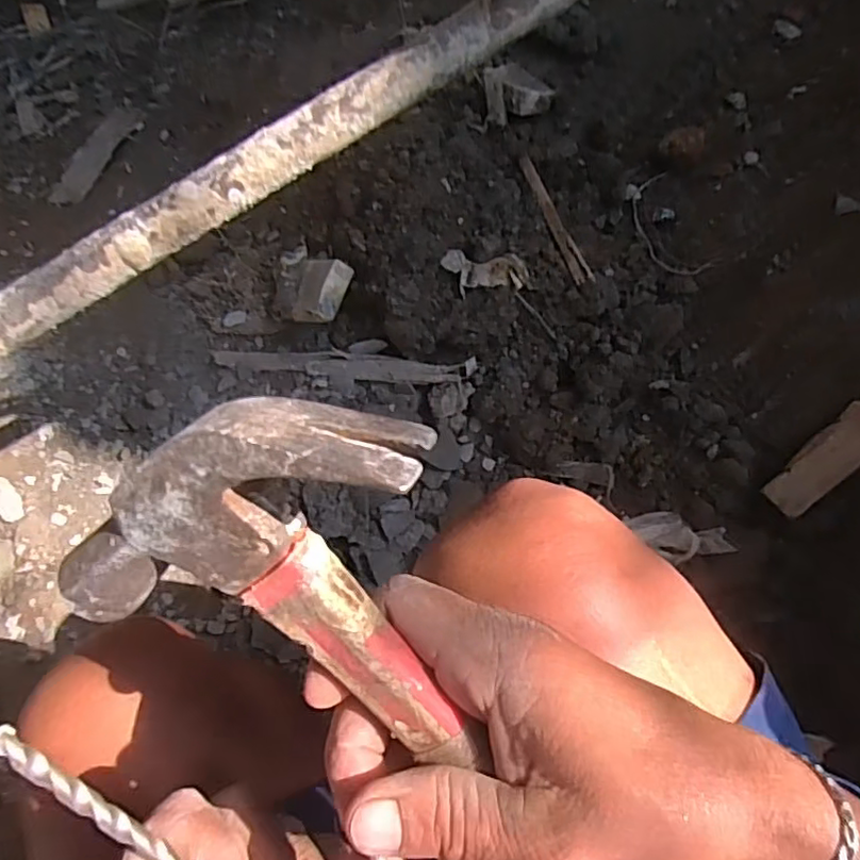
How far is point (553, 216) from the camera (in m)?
0.639
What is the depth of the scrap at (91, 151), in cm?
90.9
